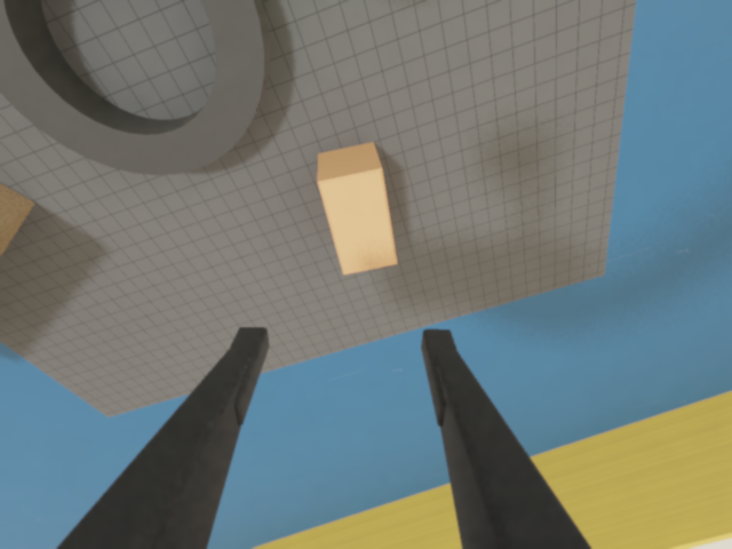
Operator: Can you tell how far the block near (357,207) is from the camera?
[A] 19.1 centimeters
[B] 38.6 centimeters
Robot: A
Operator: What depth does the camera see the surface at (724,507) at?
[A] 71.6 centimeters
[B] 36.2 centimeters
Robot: B
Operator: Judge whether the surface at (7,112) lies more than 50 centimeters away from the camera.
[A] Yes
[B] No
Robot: B
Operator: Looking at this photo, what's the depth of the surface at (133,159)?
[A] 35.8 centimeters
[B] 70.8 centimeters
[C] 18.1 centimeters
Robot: C
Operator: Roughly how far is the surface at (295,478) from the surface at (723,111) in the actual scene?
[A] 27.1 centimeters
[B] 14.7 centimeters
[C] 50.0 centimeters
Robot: C
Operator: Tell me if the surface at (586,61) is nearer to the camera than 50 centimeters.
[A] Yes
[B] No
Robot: A
